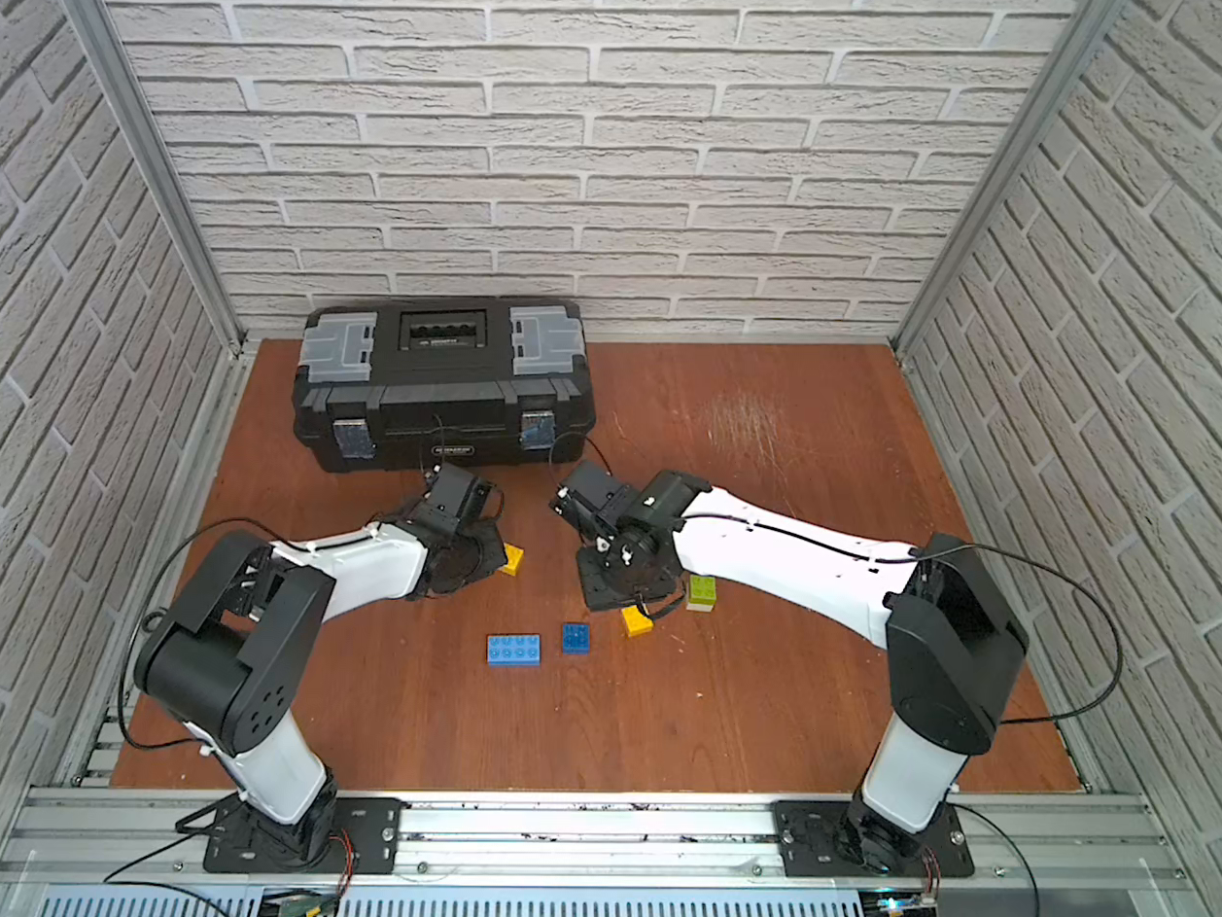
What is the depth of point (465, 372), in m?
0.946
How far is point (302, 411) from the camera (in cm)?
92.3
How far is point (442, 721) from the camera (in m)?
0.836
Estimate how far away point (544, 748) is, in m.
0.817
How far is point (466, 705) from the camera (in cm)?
84.6
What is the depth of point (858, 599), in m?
0.491
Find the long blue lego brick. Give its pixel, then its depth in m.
(505, 651), 0.872 m
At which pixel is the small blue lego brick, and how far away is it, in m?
(576, 638), 0.877 m
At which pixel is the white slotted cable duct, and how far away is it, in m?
(238, 909), 0.716 m
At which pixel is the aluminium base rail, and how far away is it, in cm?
(508, 843), 77.2 cm
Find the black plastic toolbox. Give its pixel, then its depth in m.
(379, 384), 0.924 m
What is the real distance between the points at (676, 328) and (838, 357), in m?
0.279
